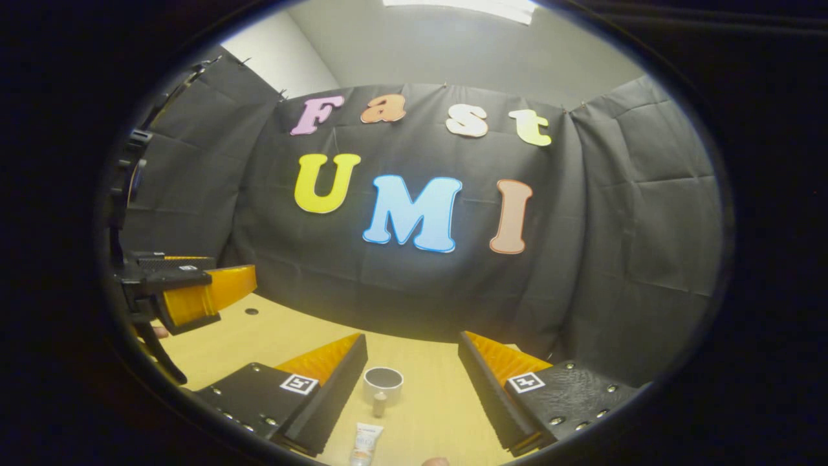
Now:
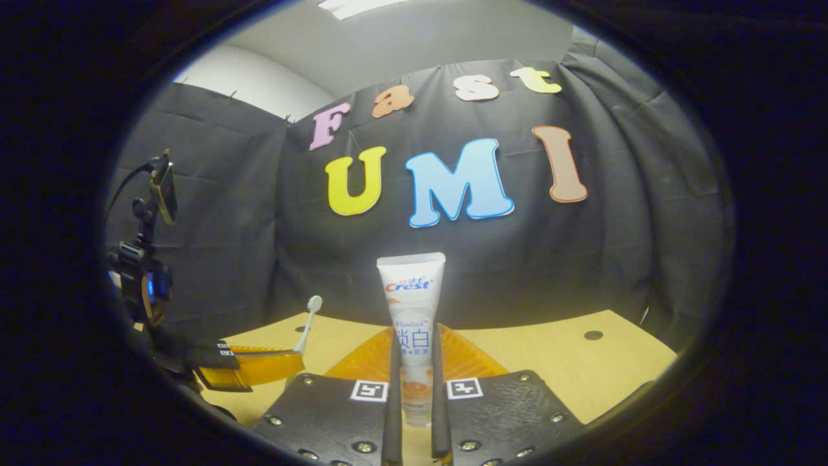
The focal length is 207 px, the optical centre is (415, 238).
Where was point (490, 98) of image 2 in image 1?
[475, 136]
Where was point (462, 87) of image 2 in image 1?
[455, 116]
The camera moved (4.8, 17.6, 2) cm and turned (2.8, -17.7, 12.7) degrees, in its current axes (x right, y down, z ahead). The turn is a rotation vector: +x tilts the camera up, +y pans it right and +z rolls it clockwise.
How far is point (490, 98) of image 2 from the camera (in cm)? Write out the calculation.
In image 1: (475, 136)
Lens distortion: too large to triangulate
Estimated depth ≈ 61.8 cm
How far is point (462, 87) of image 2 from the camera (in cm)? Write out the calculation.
In image 1: (455, 116)
Lens distortion: too large to triangulate
Estimated depth ≈ 66.4 cm
